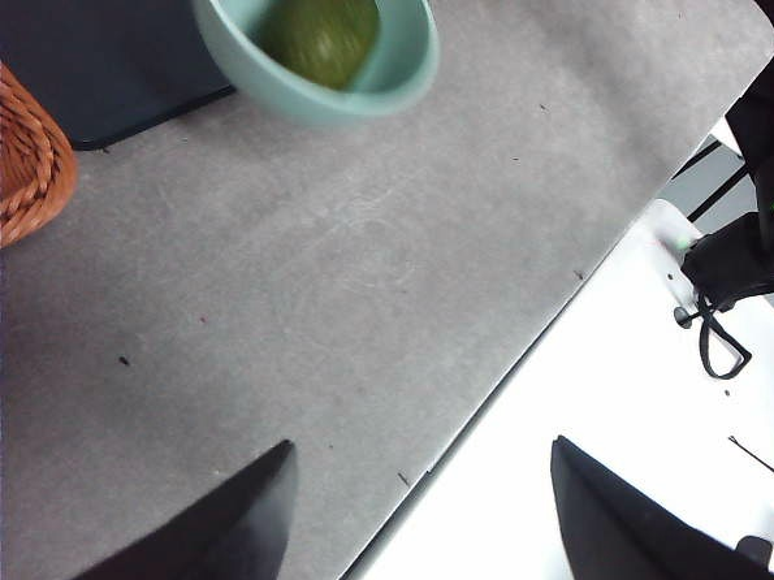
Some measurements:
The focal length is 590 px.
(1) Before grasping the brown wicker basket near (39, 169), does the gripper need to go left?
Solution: yep
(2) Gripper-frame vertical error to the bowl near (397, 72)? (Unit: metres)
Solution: The up/down offset of the bowl near (397, 72) from the tool axis, in the gripper's own frame, is 0.082 metres up.
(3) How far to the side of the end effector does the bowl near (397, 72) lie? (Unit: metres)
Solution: Maybe 0.018 metres to the left.
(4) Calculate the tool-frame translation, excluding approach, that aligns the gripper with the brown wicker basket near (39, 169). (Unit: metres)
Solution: Move the gripper 0.163 metres to the left and 0.040 metres up.
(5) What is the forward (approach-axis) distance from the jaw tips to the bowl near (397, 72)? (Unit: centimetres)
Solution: Still 28.2 centimetres.
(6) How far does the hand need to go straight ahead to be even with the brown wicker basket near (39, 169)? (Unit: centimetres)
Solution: 14.9 centimetres more.
